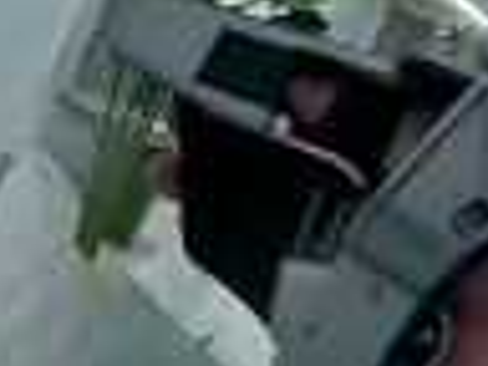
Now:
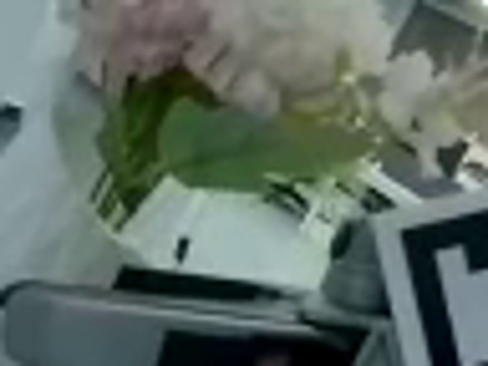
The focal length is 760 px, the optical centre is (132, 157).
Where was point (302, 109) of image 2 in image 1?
moved
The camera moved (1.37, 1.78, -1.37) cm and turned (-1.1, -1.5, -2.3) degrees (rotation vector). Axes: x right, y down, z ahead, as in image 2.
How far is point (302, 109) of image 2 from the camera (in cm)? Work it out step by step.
In image 1: it moved, so can't triangulate
Depth by eye ≈ 20.8 cm
